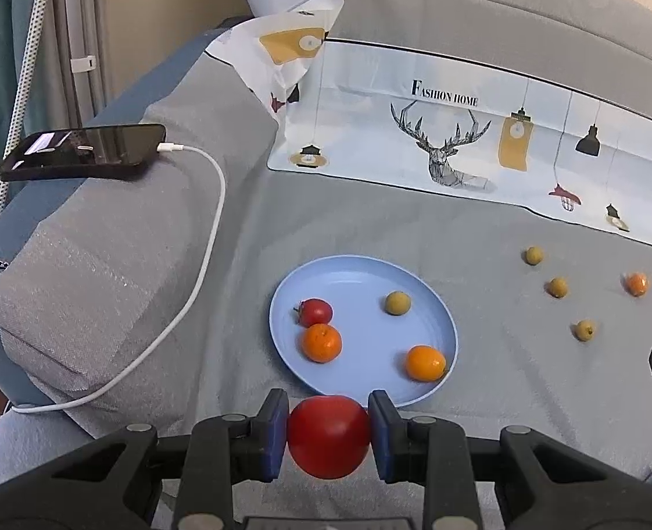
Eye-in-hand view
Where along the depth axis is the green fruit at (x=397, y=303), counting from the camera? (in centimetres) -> The camera is 46.9 centimetres from the green fruit at (x=397, y=303).
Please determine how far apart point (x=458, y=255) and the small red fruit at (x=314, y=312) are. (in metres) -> Roughly 0.249 metres.
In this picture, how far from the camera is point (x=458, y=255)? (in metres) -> It's roughly 0.578 metres from the lens.
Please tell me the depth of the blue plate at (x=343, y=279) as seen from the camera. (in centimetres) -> The blue plate at (x=343, y=279) sits about 49.7 centimetres away.
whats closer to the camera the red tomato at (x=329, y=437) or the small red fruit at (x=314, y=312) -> The red tomato is the nearer one.
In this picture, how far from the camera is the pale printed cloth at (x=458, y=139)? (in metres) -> 0.770 metres, roughly.
